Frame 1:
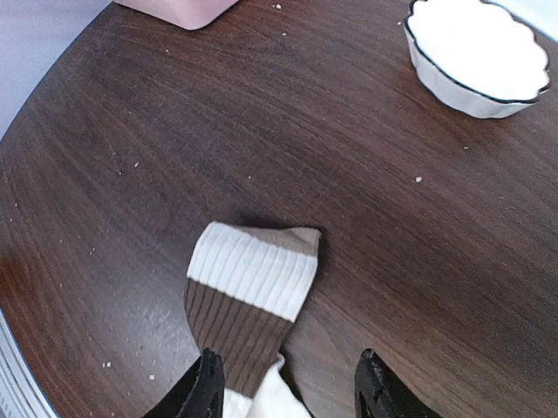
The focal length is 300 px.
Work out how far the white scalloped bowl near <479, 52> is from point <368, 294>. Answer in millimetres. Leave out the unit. 228
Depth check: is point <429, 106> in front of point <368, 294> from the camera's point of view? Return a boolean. false
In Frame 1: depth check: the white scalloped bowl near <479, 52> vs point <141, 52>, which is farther point <141, 52>
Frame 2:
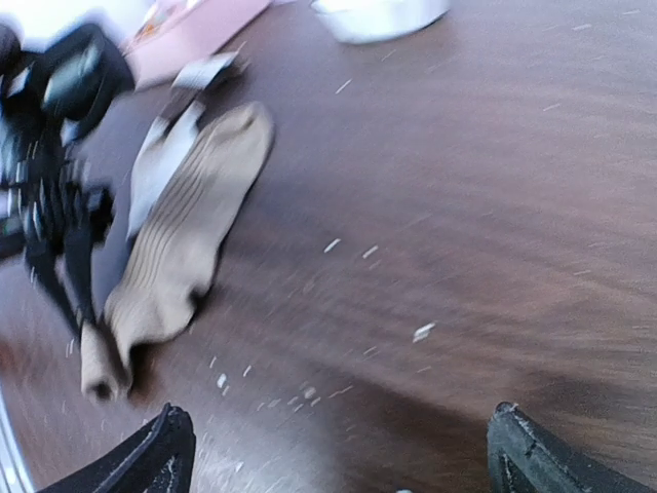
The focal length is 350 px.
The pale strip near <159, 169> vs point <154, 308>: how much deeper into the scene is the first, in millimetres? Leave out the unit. 93
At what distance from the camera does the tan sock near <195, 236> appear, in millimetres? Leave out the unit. 233
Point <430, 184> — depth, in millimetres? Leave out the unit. 184
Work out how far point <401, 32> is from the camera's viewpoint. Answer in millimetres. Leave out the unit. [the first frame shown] 251
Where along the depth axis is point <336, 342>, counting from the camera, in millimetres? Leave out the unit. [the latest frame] 155
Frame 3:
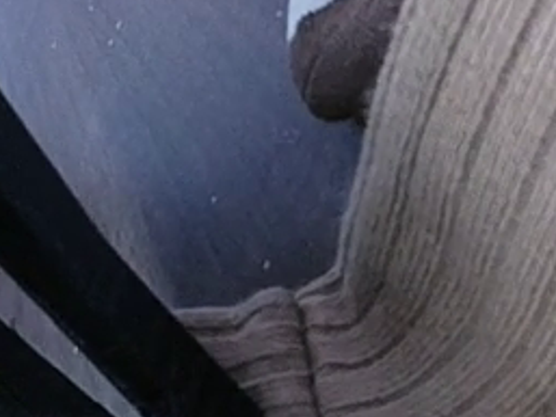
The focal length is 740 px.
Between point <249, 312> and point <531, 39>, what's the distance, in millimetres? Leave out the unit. 59
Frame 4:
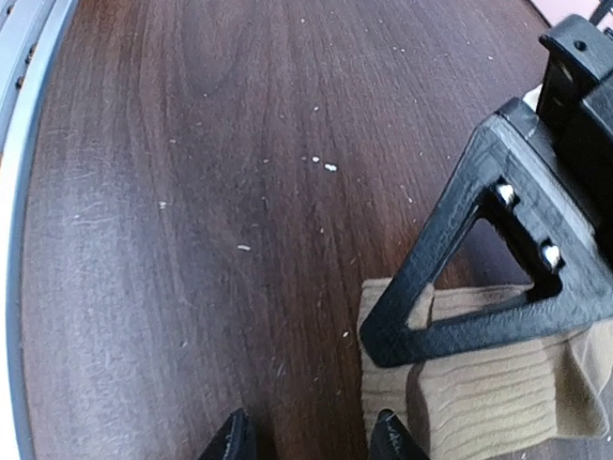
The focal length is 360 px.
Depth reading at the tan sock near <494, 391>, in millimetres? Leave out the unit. 133
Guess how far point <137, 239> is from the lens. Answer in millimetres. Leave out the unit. 118
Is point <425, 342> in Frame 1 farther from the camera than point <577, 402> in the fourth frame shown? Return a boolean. true
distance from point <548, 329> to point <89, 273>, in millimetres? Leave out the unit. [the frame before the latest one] 55
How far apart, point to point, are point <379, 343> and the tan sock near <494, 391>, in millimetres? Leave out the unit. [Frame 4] 72
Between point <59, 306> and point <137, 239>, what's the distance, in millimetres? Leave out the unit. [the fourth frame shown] 37
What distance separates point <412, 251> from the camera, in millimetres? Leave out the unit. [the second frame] 166
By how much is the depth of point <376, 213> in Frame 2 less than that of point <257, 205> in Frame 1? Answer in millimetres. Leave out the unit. 39
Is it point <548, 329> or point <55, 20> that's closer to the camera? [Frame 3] point <548, 329>
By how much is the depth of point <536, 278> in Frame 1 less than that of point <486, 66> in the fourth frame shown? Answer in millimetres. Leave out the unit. 62
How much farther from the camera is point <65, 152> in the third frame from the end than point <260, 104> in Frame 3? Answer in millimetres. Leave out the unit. 80
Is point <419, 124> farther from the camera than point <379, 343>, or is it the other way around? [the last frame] point <419, 124>
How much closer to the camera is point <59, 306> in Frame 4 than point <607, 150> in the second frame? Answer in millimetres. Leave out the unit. 50
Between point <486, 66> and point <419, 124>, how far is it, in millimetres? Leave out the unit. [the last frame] 112
